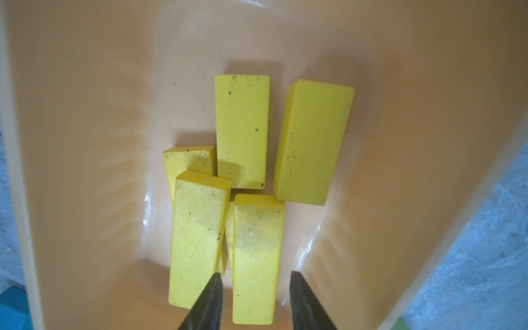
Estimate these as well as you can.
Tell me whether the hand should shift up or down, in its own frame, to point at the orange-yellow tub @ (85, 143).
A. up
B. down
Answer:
A
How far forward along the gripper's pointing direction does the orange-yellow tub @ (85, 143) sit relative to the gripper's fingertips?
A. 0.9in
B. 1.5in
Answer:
A
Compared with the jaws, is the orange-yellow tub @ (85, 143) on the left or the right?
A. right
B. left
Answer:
B
